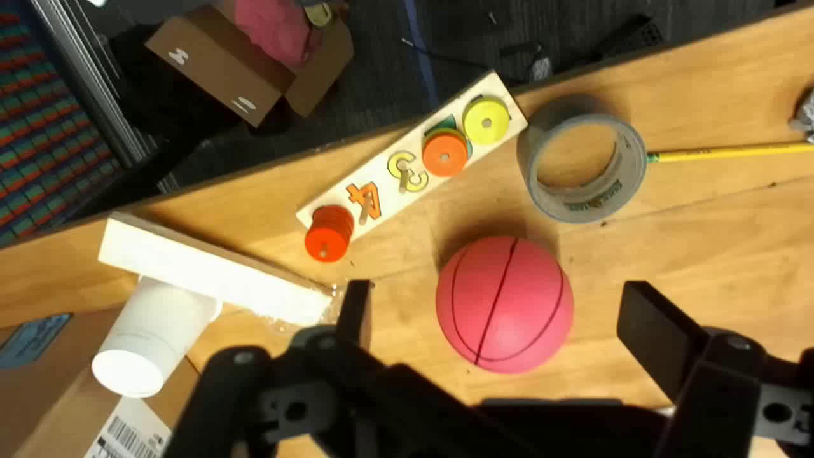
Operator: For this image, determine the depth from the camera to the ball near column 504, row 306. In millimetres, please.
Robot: 363
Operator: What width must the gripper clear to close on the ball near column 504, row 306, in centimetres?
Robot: 11.3
